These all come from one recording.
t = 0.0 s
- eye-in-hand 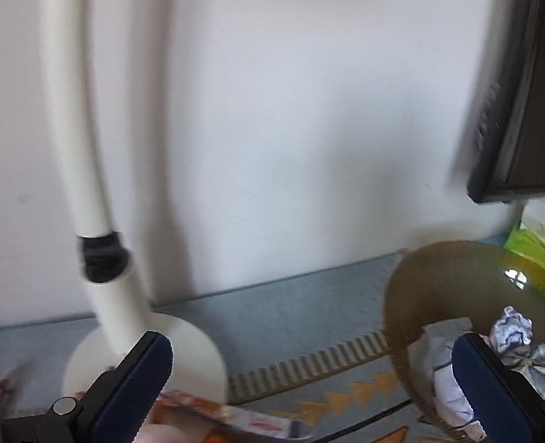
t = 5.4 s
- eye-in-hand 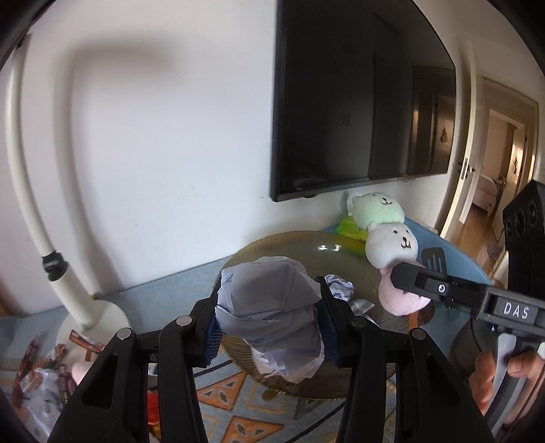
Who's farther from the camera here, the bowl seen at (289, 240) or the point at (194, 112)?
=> It's the bowl seen at (289, 240).
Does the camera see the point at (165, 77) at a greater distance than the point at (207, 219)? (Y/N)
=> N
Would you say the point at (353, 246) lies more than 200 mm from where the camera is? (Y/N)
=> Y
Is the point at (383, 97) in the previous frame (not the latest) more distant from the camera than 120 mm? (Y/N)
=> Y
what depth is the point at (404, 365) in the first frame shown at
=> Somewhere near 252 mm.
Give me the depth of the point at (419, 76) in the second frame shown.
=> Maybe 325 mm.
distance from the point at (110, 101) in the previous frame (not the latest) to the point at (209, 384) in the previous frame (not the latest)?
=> They're about 249 mm apart.
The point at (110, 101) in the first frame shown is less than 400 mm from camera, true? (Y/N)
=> Y
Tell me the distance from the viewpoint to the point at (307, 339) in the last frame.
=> Roughly 95 mm from the viewpoint.
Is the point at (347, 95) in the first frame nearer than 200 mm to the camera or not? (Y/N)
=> N
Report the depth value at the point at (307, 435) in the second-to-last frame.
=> Its depth is about 238 mm.
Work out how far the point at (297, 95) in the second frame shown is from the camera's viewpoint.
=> It's 223 mm away.
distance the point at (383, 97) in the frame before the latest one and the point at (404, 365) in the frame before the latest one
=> 251 mm
